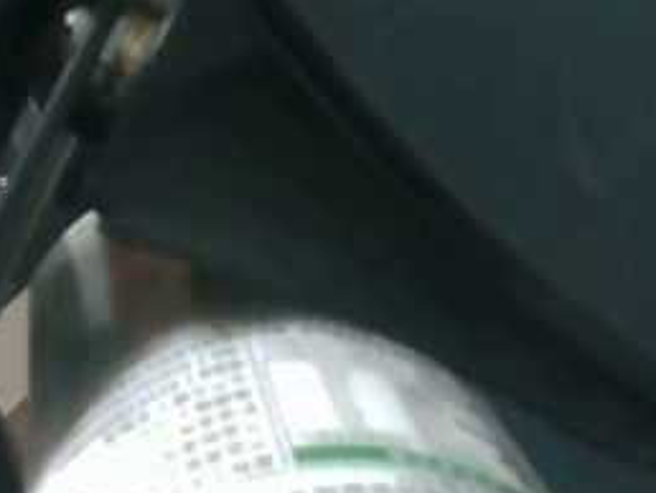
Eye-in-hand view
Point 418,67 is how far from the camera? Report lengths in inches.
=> Roughly 18.5 in
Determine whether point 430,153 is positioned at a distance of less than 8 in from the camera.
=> No
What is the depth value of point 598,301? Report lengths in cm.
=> Roughly 42.9 cm
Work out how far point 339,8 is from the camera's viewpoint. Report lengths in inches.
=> Roughly 19.2 in
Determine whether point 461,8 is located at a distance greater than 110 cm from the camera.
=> No
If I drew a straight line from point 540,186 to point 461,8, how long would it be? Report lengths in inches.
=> Roughly 2.5 in
